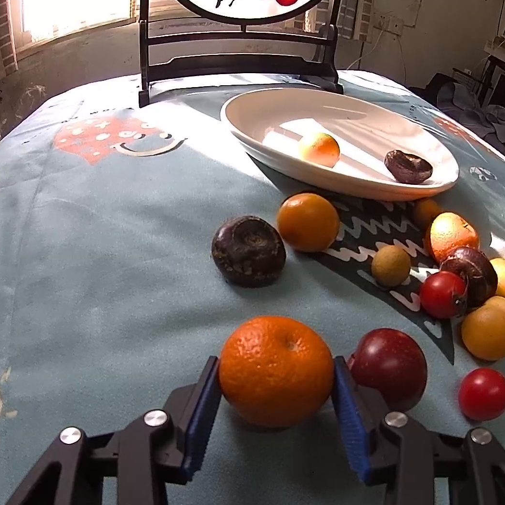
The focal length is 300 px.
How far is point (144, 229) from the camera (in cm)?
18.4
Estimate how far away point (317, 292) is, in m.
0.172
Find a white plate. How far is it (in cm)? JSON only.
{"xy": [270, 119], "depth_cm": 31.0}
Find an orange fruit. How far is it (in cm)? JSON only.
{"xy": [276, 367], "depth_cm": 9.8}
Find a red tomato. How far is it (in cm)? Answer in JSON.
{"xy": [485, 389], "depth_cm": 11.5}
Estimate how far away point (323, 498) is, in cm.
10.1
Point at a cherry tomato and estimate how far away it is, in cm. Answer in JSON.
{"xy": [442, 293], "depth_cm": 15.3}
